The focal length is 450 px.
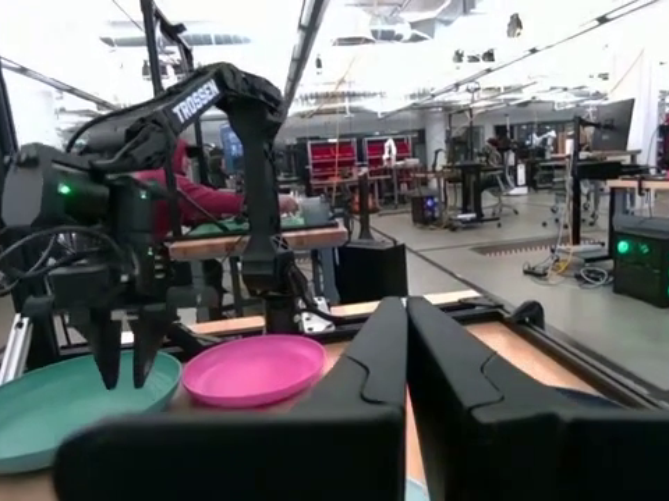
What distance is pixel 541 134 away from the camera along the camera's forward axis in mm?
5464

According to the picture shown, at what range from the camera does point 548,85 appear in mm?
5223

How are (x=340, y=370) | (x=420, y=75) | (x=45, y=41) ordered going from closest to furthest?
(x=340, y=370), (x=45, y=41), (x=420, y=75)

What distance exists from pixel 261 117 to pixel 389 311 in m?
0.61

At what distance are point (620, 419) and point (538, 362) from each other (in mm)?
649

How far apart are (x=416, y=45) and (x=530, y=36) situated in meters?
1.32

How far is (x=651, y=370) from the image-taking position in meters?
2.41

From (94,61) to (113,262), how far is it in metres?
4.77

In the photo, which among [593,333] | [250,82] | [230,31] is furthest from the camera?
[230,31]

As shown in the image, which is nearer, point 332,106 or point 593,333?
point 593,333

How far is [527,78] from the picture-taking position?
5.22m

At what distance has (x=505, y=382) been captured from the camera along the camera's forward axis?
6.4cm

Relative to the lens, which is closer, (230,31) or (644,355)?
(644,355)

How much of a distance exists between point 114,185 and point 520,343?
0.59 meters

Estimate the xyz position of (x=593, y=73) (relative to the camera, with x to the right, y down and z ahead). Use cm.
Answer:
(305.7, -210.1, 512.6)

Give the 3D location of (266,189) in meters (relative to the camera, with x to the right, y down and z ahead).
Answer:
(-0.100, -0.091, 0.682)

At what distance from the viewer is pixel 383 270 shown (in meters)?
3.12

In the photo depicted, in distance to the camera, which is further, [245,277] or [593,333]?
[593,333]

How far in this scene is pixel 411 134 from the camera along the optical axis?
5.58 metres

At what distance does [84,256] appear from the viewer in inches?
16.70

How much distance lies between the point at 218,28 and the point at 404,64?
82.54 inches

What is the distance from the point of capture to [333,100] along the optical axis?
5295 mm

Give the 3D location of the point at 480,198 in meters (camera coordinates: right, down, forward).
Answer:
(1.870, -0.670, 5.673)
